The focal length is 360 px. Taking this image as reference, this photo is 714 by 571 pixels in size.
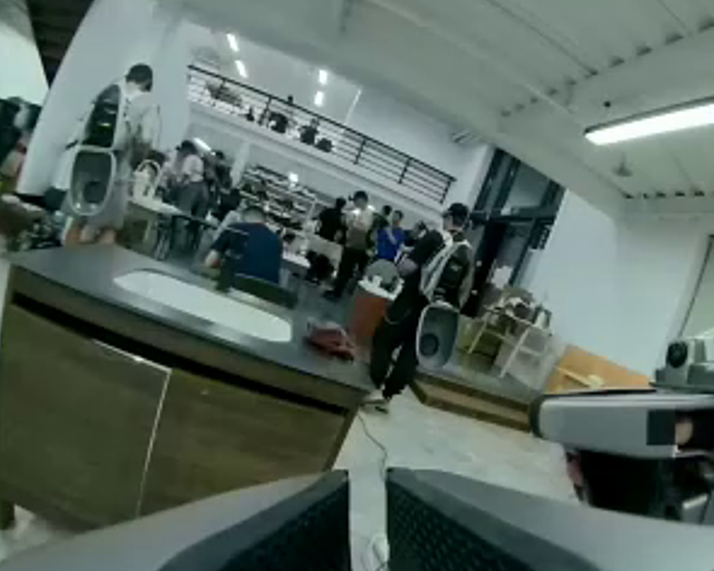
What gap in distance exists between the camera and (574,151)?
11.136 feet

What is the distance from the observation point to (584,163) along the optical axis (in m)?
3.578

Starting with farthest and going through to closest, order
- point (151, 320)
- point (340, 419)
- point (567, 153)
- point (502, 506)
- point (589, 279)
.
1. point (589, 279)
2. point (567, 153)
3. point (340, 419)
4. point (151, 320)
5. point (502, 506)

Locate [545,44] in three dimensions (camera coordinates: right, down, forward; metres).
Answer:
(1.349, -1.742, 2.187)

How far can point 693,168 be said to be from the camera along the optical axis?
8.500 ft

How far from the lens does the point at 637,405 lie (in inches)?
6.35

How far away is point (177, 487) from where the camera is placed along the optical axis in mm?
714

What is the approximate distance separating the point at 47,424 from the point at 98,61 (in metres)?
3.831

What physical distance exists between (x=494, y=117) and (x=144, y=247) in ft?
11.902

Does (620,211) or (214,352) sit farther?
(620,211)

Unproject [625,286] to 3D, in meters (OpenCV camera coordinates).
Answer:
(3.040, 0.004, 3.596)

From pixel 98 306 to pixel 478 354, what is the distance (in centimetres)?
512.1

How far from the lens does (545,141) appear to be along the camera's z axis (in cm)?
348.7

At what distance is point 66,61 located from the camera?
2.788 m

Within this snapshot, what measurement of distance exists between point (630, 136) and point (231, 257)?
9.194 ft

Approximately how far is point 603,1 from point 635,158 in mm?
1930

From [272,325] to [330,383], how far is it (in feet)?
0.937

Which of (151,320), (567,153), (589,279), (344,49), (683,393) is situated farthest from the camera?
(589,279)

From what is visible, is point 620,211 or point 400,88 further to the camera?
point 620,211

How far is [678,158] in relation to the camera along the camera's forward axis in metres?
2.596

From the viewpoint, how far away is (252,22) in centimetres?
292.1

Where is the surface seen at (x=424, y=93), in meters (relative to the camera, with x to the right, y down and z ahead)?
(0.644, -1.850, 3.251)

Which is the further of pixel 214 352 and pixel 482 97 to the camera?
pixel 482 97
